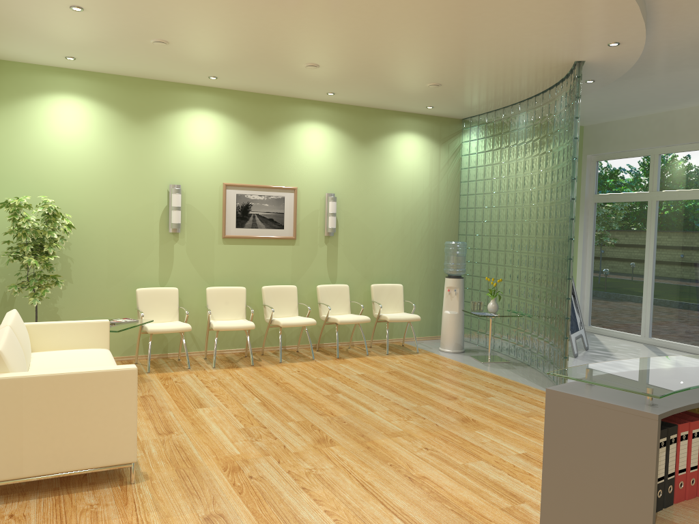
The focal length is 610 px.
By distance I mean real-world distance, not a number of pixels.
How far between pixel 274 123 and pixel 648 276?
20.0ft

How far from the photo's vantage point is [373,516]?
11.3 ft

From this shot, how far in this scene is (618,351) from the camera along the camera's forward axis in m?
8.69

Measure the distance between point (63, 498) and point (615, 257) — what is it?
884 cm

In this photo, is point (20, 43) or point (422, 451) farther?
point (20, 43)

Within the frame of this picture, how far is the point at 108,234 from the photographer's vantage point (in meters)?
7.07

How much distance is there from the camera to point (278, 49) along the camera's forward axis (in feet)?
19.1

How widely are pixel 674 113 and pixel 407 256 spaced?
4405 mm

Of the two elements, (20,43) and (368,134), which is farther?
(368,134)

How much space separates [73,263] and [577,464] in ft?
20.5

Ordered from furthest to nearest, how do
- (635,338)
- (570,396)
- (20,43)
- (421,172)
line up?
(635,338) → (421,172) → (20,43) → (570,396)

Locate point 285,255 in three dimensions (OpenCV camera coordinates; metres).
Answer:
(-0.85, -0.09, 8.06)

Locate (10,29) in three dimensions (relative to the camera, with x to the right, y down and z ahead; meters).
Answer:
(-3.05, -2.09, 5.46)

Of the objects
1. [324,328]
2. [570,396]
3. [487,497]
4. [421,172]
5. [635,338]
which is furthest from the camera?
[635,338]

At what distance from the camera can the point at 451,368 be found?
7299 mm

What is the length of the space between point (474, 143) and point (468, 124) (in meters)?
0.34

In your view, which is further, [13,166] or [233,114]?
[233,114]

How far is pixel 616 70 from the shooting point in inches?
246

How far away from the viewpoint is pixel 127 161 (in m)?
7.11

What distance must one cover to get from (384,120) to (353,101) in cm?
68

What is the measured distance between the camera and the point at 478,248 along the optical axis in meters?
8.81

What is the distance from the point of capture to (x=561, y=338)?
247 inches

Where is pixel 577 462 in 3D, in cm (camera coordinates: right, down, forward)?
(80, 71, 212)
